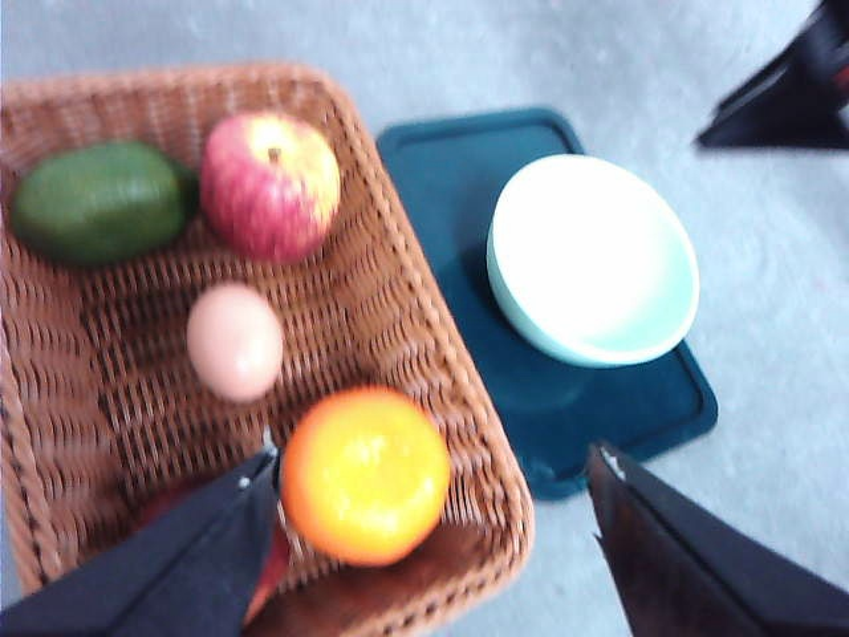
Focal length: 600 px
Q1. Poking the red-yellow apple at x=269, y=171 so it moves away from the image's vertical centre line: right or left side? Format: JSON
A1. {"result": "right"}

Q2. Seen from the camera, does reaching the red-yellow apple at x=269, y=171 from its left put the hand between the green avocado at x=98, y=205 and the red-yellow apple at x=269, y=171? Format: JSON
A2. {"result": "yes"}

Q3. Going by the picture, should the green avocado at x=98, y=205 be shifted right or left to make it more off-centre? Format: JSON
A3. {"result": "left"}

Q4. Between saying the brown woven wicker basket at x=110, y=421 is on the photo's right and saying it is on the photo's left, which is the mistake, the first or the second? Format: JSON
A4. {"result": "the first"}

